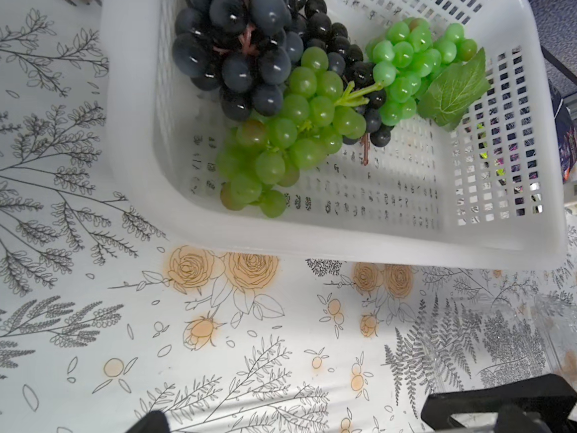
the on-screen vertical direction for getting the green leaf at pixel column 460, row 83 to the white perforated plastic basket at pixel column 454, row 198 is down
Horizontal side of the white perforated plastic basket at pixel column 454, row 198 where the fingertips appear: left
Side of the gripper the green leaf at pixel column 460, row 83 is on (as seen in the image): right
